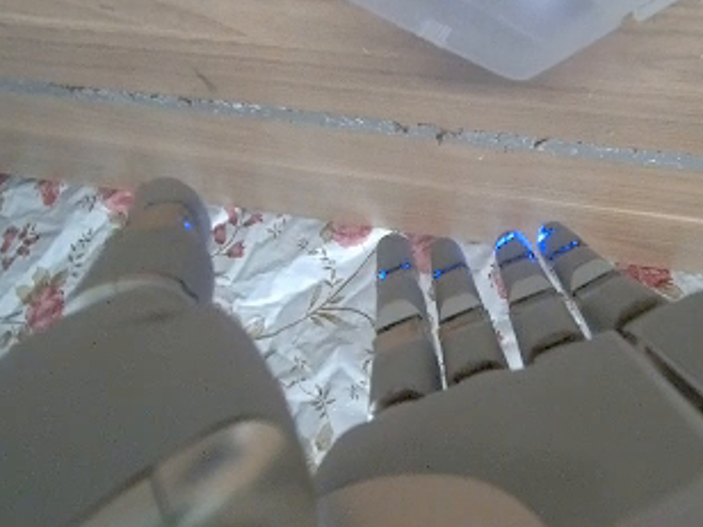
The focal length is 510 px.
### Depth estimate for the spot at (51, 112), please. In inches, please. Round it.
17

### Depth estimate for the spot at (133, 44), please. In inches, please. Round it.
11

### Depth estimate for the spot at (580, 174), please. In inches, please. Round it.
12

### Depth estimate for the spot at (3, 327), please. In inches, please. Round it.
28

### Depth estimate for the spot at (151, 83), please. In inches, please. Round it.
13

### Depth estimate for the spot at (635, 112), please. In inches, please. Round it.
9

